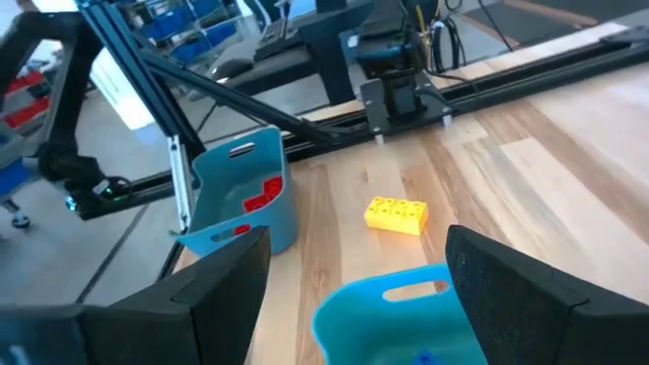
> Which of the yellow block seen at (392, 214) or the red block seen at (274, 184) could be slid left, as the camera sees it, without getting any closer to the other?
the red block
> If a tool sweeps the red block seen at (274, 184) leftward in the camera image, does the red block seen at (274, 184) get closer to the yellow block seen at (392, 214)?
no
